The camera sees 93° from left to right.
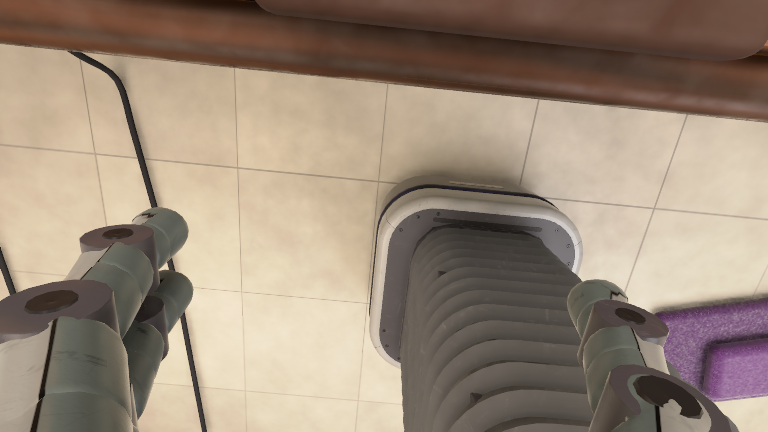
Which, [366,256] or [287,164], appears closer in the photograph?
[287,164]

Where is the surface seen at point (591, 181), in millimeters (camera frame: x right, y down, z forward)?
(586, -97, 1029)

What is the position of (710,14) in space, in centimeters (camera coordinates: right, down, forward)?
(17.9, -11.0, 19.9)

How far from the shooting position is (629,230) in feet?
3.527

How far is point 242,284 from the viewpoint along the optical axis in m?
1.149

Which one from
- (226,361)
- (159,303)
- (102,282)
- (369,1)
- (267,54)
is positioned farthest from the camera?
(226,361)

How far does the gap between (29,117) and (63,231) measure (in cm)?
33.3

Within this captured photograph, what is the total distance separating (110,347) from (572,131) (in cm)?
110.8

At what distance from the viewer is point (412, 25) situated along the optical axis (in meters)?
0.213

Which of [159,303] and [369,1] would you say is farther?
[369,1]

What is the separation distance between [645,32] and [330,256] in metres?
0.988

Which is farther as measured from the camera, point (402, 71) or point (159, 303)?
point (402, 71)

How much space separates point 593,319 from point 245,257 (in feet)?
3.705

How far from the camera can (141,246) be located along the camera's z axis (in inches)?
3.70

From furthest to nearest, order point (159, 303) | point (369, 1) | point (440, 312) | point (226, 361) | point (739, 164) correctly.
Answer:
point (226, 361)
point (739, 164)
point (440, 312)
point (369, 1)
point (159, 303)

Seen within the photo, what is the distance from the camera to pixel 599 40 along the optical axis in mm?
210

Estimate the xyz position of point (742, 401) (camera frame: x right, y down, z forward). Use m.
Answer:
(1.252, 0.648, 1.273)

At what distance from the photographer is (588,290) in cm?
12.0

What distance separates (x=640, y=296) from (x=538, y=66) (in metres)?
1.157

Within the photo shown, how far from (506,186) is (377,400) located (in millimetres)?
876

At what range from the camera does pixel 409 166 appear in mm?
1022

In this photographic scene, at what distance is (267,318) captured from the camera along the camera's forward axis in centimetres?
118.8

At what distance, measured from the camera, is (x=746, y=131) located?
3.216ft
